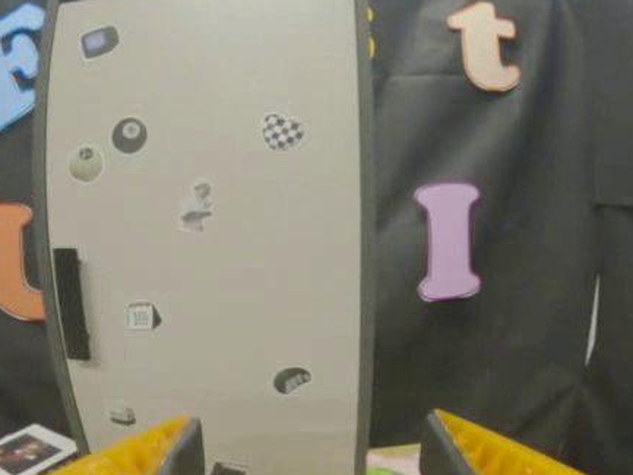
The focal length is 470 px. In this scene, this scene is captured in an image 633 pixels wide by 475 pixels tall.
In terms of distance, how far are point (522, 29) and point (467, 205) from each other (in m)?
0.588

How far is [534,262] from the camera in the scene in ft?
3.785

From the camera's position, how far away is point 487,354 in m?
1.190

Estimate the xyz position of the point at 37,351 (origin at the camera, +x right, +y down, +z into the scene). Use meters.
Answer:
(-0.672, 0.317, 0.962)

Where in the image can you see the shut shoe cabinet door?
(208,246)

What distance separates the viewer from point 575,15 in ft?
3.418

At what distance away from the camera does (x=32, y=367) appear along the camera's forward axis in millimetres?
960

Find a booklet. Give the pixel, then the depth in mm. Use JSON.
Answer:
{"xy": [12, 459], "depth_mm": 637}

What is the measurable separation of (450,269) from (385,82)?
1.811ft

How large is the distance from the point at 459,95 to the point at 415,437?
107.6cm

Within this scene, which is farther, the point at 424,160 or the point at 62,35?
the point at 424,160

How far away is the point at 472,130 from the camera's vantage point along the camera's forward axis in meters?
1.117

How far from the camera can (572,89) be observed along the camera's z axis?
1.079 metres

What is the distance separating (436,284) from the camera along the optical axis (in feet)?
3.768

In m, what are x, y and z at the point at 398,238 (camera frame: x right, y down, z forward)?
(0.197, 0.004, 1.125)

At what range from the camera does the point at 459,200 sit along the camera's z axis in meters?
1.124

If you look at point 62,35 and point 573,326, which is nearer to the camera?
point 62,35

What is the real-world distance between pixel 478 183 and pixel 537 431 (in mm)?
877
